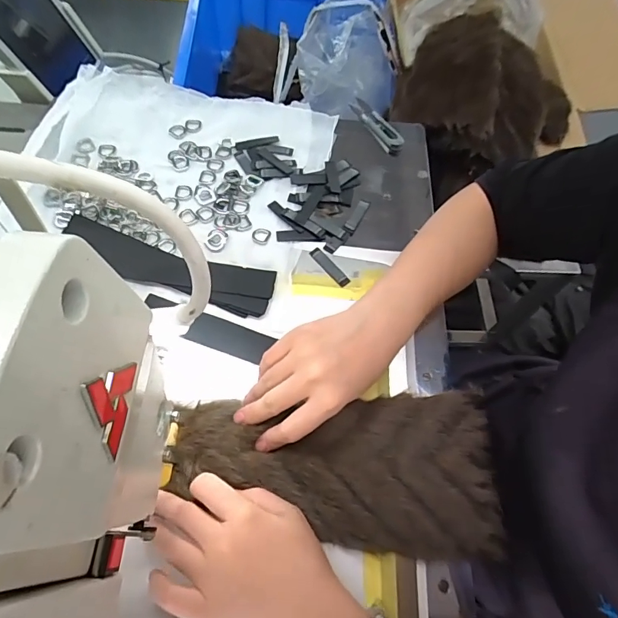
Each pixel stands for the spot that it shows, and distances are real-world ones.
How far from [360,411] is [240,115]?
0.382m

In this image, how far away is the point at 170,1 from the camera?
2178 millimetres

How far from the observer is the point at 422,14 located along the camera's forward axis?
0.873 m

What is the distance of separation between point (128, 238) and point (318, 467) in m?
0.281

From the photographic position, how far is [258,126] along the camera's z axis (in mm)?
518

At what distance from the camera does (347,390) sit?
0.314 metres

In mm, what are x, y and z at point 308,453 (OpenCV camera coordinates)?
(0, 111, 334)

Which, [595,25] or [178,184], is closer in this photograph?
[178,184]

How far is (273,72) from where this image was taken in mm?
854

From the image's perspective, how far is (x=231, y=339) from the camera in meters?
0.399

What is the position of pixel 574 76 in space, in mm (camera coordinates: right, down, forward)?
(601, -528, 990)

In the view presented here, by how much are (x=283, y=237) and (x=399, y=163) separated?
0.585ft

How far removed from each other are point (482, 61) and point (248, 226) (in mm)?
388

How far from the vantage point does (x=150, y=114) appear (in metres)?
0.519

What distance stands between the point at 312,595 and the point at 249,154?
1.403 feet

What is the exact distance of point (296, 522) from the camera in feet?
0.986

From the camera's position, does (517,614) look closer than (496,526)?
No

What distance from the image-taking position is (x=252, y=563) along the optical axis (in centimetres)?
26.8

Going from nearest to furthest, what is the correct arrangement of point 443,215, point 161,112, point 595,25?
point 443,215
point 161,112
point 595,25

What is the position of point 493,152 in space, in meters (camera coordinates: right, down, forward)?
(0.239, -0.203, 0.567)

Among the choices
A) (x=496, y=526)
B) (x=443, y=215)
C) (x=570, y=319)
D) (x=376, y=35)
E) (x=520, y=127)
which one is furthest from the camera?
(x=570, y=319)

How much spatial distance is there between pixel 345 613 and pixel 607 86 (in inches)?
48.19

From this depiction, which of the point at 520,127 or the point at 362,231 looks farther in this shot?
the point at 520,127
